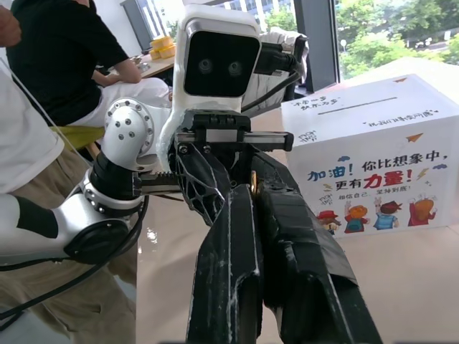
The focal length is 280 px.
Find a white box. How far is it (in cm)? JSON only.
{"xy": [374, 159], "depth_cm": 29.5}
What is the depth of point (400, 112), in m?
0.29
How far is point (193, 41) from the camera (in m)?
0.15
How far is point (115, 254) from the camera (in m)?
0.33
